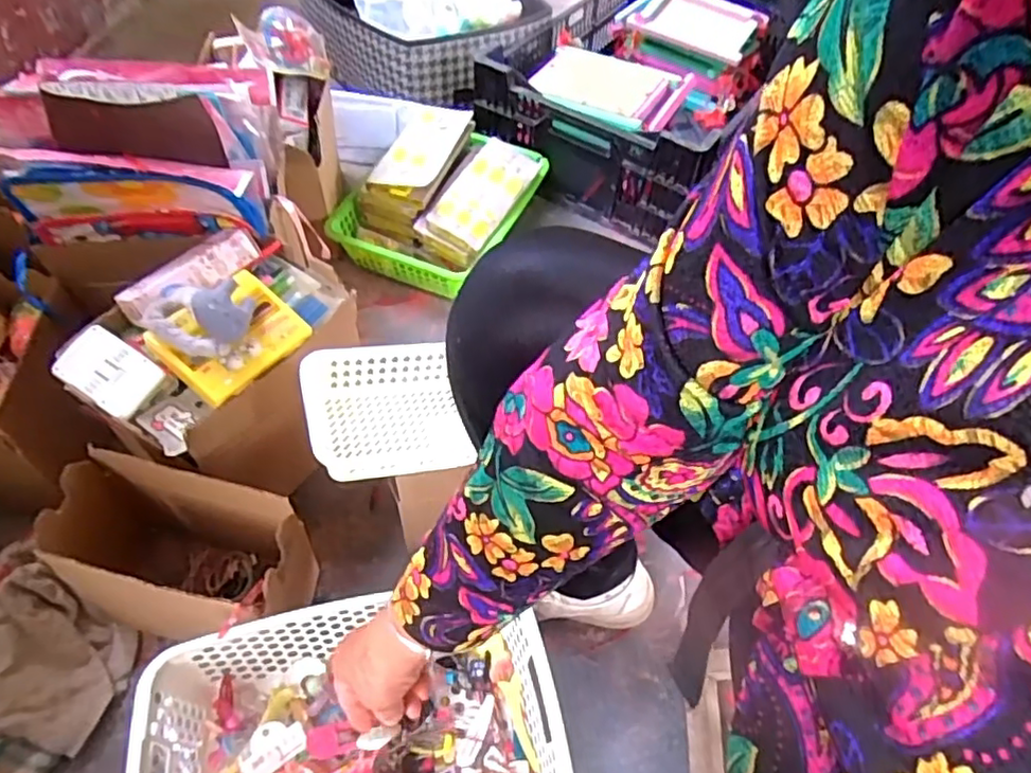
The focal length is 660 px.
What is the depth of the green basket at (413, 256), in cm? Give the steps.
Endpoints: (332, 97), (546, 177)
True span: about 34.7 cm
Span in pixels = sqrt((546 - 332)^2 + (177 - 97)^2) = 228 px
Distance from the camera = focal length * true span / span in pixels = 660 * 34.7 / 228 = 100.4 cm
